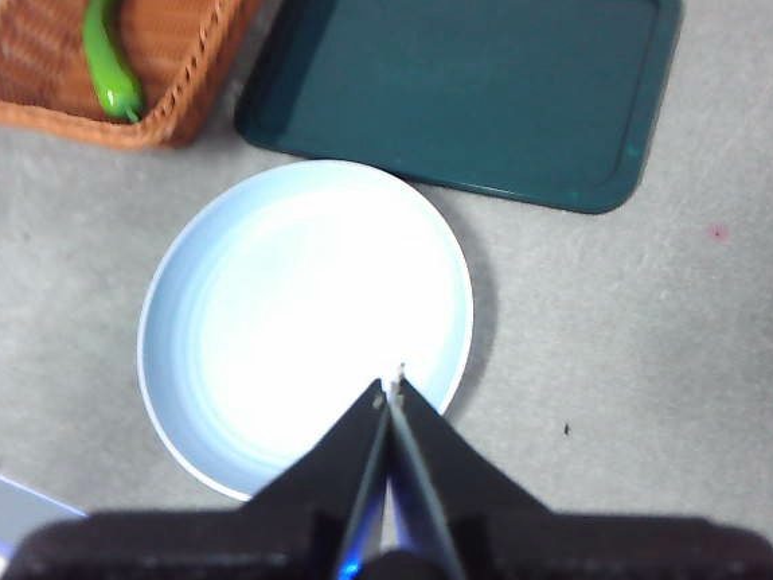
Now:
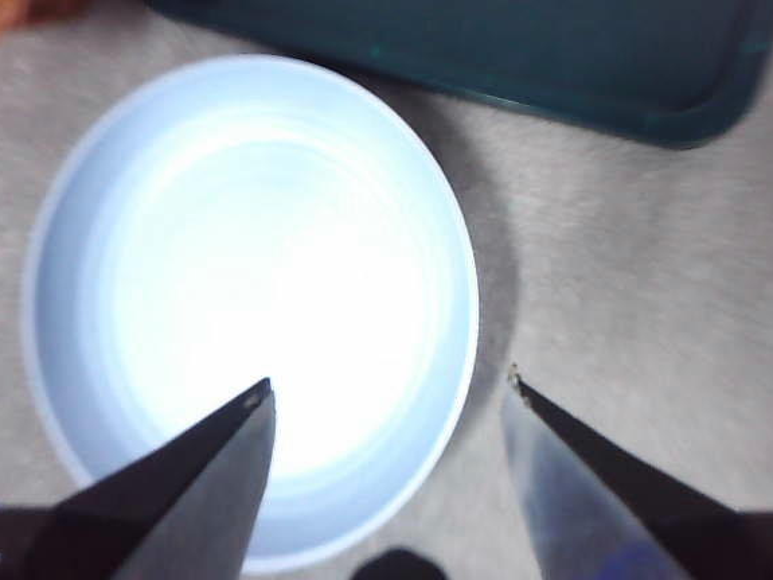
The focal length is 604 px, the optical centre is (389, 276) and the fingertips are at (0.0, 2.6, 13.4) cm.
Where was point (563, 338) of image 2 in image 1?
[529, 335]
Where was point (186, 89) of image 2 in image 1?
[273, 182]
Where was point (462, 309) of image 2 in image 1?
[460, 312]
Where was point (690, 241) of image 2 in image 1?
[606, 268]
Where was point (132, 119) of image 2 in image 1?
[237, 197]
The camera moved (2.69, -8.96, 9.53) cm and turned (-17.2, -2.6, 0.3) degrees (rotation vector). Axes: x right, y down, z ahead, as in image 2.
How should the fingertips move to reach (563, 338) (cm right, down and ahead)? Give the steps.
Match in image 1: (529, 335)
Lens distortion: small
Corrected for the turn = (529, 335) rotated by (17.2, 2.6, -0.3) degrees = (561, 151)
Disparity in y = 151 - 338 = -187 px
Pixels from centre = 151 - 276 = -125 px
Depth = (focal length · move down - pixels from centre · move ahead) / disparity = (604 · (-8.96) - (-125) · 9.53) / (-187) = (-5411.84 - (-1191.25)) / (-187) = -4220.59 / (-187) = 22.6 cm
Right of the camera = (x - centre x) · depth / focal length = (563 - 389) · 22.6 / 604 = 6.5 cm
Down from the camera = (y - centre y) · depth / focal length = (338 - 276) · 22.6 / 604 = 2.3 cm
Offset = (right, down, depth) - fingertips = (6.5, 2.3, 22.6) - (0.0, 2.6, 13.4) = (6.5, -0.3, 9.2) cm
Between the fingers? no
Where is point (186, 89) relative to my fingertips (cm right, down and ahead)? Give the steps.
Match in image 1: (273, 182)
Lens distortion: small
Corrected for the turn = (273, 182) rotated by (17.2, 2.6, -0.3) degrees = (290, -17)
Disparity in y = -17 - 89 = -106 px
Pixels from centre = -17 - 276 = -293 px
Depth = (focal length · move down - pixels from centre · move ahead) / disparity = (604 · (-8.96) - (-293) · 9.53) / (-106) = (-5411.84 - (-2792.29)) / (-106) = -2619.55 / (-106) = 24.7 cm
Right of the camera = (x - centre x) · depth / focal length = (186 - 389) · 24.7 / 604 = -8.3 cm
Down from the camera = (y - centre y) · depth / focal length = (89 - 276) · 24.7 / 604 = -7.6 cm
Offset = (right, down, depth) - fingertips = (-8.3, -7.6, 24.7) - (0.0, 2.6, 13.4) = (-8.3, -10.2, 11.3) cm
Between the fingers? no
